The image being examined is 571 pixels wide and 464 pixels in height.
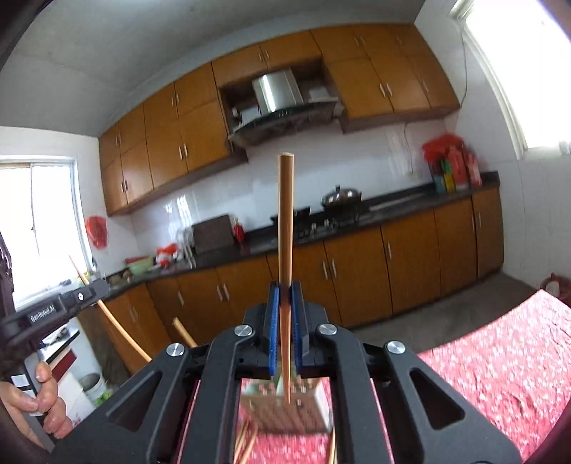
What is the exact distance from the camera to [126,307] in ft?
4.34

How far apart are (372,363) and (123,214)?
2.83 meters

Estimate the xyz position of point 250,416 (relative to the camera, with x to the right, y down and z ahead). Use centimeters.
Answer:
(-5.8, 30.9, 26.9)

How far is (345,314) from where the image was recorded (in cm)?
142.9

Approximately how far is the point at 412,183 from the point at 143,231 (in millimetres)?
2917

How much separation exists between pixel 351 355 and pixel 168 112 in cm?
217.7

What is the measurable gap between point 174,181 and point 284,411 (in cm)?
189.7

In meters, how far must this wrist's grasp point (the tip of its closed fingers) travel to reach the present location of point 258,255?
1.32

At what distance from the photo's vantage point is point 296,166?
188.4 cm

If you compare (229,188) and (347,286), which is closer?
(347,286)

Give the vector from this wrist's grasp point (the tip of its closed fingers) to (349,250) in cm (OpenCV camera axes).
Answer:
(40.5, 7.8, 122.3)

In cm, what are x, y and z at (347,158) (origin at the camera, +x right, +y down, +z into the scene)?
(55.1, -64.7, 180.9)

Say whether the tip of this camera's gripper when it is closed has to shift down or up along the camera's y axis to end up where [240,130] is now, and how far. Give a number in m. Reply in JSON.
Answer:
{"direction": "up", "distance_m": 0.775}

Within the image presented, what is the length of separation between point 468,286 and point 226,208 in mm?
2273

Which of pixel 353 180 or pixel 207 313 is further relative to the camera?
pixel 353 180

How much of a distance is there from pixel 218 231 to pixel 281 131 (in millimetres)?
1062

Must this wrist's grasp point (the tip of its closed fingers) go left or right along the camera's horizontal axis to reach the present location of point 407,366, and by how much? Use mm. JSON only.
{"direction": "right", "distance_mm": 37}

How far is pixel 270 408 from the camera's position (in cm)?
25.1

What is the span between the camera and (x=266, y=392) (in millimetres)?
246

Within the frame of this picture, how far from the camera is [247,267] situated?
57.31 inches

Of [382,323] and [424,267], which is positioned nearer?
[424,267]

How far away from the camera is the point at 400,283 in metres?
1.34

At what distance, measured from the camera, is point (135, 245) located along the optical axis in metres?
2.21

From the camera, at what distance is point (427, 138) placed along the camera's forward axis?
165.8 cm

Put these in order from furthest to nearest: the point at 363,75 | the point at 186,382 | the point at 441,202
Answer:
the point at 363,75 > the point at 441,202 > the point at 186,382

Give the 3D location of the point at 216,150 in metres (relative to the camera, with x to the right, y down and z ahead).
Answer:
(-0.534, -0.637, 1.576)

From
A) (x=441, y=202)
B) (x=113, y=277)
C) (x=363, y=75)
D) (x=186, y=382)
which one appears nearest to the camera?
(x=186, y=382)
